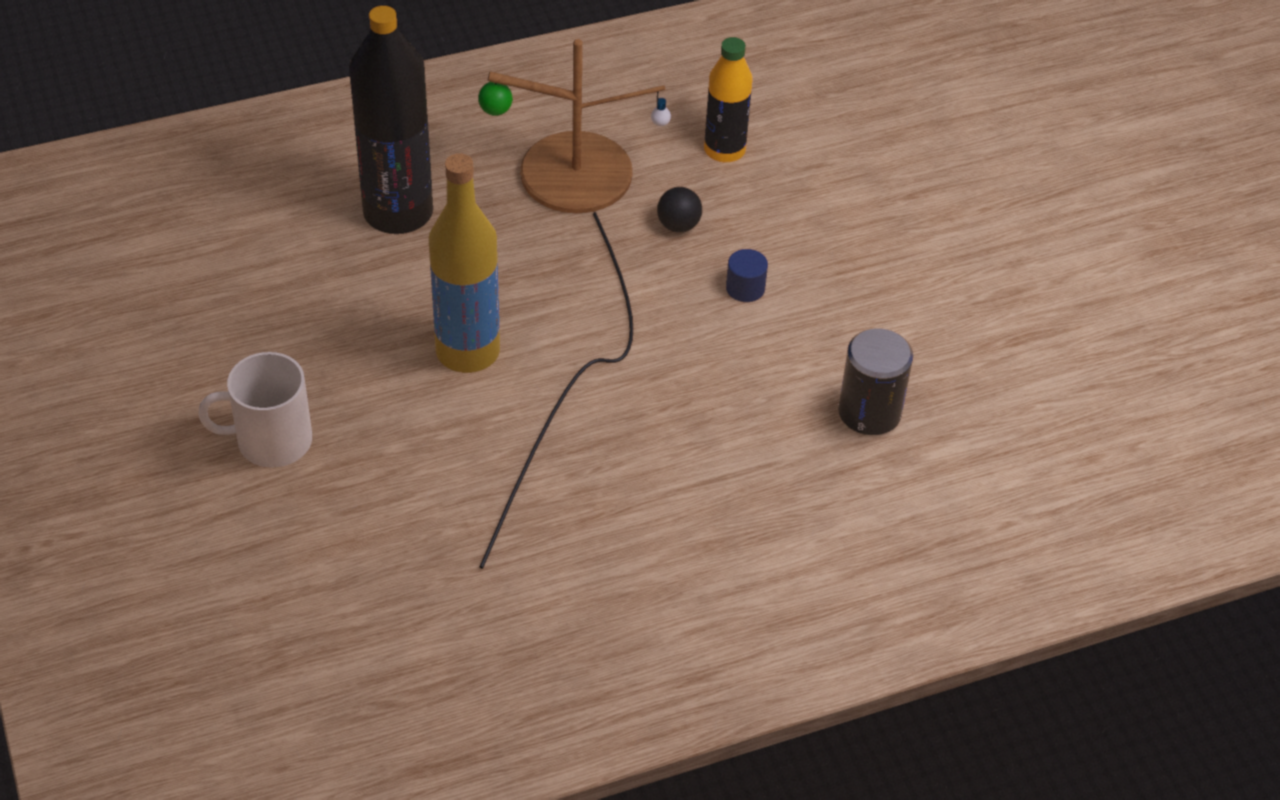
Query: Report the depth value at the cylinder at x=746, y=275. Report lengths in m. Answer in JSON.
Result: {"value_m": 2.54}
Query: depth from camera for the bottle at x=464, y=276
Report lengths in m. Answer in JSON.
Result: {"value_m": 2.37}
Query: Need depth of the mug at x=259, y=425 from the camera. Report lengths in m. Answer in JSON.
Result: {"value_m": 2.34}
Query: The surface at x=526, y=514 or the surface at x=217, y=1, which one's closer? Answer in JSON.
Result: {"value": "surface at x=526, y=514"}
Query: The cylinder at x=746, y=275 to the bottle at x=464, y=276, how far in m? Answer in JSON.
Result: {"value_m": 0.37}
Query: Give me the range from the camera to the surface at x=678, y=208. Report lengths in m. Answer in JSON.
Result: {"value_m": 2.61}
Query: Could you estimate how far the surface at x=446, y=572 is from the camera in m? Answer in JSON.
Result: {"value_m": 2.31}
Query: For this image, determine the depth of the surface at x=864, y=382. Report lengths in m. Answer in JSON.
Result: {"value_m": 2.38}
